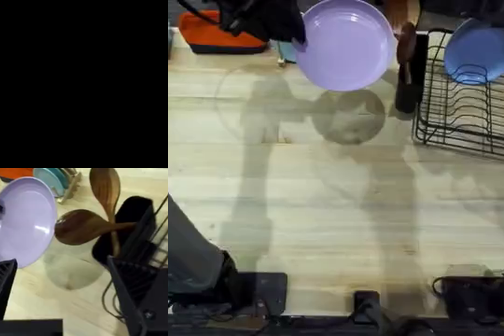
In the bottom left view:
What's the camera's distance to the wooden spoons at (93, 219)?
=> The wooden spoons at (93, 219) lies at roughly 33.4 centimetres from the camera.
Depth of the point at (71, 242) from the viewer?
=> The z-distance from the camera to the point at (71, 242) is 33.5 centimetres.
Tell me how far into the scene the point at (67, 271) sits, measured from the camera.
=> The depth of the point at (67, 271) is 54.5 centimetres.
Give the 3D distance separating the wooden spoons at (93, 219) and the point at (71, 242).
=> The 3D distance between the wooden spoons at (93, 219) and the point at (71, 242) comes to 5.3 centimetres.
